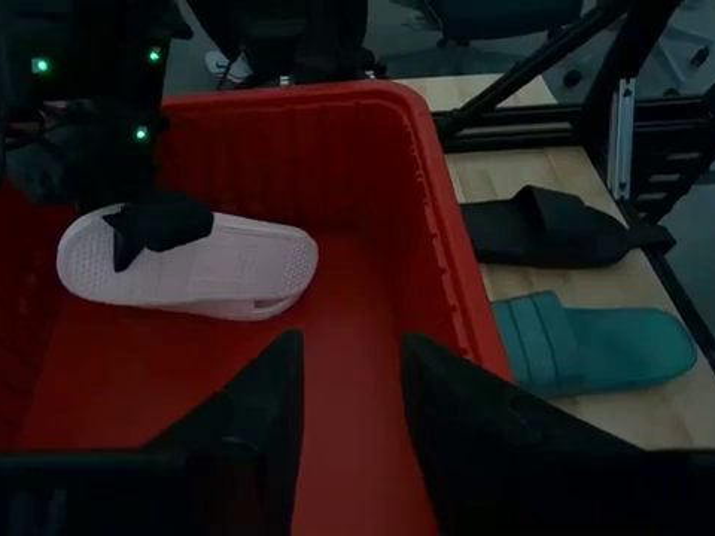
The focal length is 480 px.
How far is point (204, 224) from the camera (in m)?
0.390
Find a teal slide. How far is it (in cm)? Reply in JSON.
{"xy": [581, 350], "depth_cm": 47.9}
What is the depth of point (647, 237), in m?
0.598
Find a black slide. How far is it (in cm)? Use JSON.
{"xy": [538, 230], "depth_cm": 56.3}
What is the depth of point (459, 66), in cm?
217.3
